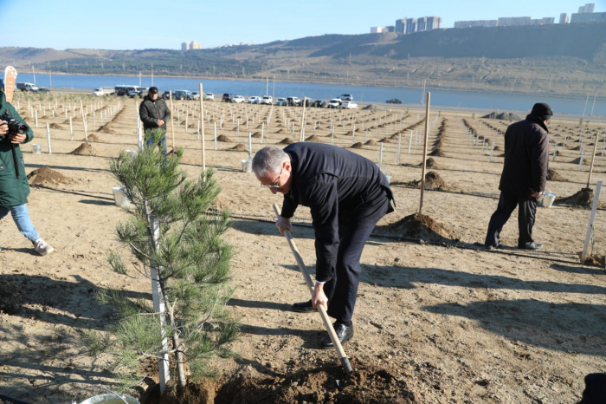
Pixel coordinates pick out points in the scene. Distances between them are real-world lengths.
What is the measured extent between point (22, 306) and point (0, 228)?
214 cm

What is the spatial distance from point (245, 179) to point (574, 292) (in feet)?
19.1

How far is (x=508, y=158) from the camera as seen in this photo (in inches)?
188

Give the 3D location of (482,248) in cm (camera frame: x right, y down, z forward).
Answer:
(209, 54, 512)

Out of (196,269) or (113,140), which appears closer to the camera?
(196,269)

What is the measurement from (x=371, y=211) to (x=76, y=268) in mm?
2849

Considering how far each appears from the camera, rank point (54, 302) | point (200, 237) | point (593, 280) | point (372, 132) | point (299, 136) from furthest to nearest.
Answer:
1. point (372, 132)
2. point (299, 136)
3. point (593, 280)
4. point (54, 302)
5. point (200, 237)

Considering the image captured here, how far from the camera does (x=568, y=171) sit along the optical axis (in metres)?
11.3

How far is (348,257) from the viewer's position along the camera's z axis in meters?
2.87

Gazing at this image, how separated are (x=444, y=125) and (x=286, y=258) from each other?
23213mm

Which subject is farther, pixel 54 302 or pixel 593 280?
pixel 593 280

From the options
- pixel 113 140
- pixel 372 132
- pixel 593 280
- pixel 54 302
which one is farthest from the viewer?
pixel 372 132

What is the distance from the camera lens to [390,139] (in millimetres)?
17359

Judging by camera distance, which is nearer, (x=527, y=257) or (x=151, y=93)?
(x=527, y=257)

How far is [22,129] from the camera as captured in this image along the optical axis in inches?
141

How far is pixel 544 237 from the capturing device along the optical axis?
5.57 metres

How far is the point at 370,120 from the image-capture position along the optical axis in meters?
28.0

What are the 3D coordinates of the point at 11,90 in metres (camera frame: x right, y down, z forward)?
(-2.62, -1.00, 3.96)

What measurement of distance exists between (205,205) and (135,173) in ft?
1.24

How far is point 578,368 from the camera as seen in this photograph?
2824 millimetres

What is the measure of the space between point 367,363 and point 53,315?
2.32 m

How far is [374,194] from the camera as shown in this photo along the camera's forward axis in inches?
113

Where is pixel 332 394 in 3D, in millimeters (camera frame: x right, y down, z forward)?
(150, 998, 2279)
